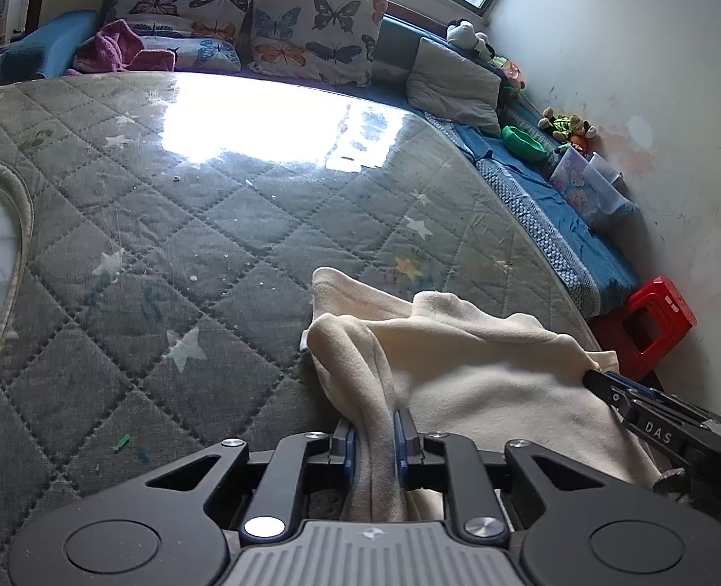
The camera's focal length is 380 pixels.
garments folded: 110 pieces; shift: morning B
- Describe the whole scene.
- A gripper is at a piece of cream fabric on a table with a grey quilted, star-patterned cover, and bright light reflects off the far side. Behind the table is a blue seat with butterfly-print cushions, and along the wall to the right are soft toys, a plastic bin and a red stool.
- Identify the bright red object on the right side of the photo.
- It is a red plastic stool.
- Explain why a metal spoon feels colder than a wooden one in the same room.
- Metal conducts heat away from your hand faster than wood does, so it feels colder even at the same temperature.
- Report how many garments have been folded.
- 110 pieces
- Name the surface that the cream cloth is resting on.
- A table with a grey, quilted-pattern cover
- I need the actual distance from the spot at (x=647, y=219) to the cream garment at pixel (x=500, y=377), not the on-screen one.
- around 2.02 meters
